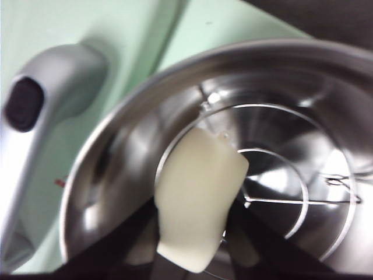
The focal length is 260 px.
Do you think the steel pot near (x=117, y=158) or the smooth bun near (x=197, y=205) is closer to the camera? The smooth bun.
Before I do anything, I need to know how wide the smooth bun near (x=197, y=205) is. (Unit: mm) ~30 mm.
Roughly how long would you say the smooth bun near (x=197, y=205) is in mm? ~53 mm.
